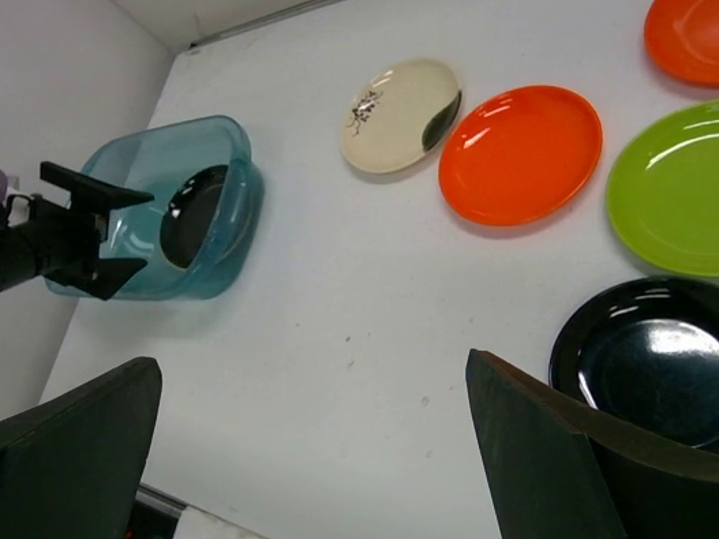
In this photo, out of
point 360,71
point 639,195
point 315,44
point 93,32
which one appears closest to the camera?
point 639,195

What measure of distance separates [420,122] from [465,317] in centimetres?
23.9

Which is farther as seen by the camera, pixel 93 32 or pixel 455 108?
pixel 93 32

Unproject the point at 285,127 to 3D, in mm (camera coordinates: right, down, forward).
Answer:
(-100, -191, 734)

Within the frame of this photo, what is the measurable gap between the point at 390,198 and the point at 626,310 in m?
0.265

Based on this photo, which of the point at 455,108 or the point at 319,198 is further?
the point at 319,198

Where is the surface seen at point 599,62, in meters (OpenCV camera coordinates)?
(0.226, -0.195, 0.527)

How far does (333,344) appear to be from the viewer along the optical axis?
0.552 metres

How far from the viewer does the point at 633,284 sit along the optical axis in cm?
41.5

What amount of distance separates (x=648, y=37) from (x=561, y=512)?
528 millimetres

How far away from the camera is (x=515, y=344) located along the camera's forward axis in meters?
0.458

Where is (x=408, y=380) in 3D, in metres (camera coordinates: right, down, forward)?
(0.045, 0.101, 0.493)

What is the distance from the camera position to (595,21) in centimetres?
54.9

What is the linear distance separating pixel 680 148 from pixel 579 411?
0.431 m

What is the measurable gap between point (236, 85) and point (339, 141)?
27.2cm

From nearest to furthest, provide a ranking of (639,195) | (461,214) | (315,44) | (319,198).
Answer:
(639,195)
(461,214)
(319,198)
(315,44)

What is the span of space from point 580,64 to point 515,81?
2.46 inches

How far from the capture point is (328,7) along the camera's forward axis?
2.613 ft

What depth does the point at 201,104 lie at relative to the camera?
873 millimetres

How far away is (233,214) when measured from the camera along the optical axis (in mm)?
612

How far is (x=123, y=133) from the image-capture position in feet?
3.137

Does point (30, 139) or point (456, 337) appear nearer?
point (456, 337)

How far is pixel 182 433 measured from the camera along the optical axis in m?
0.610
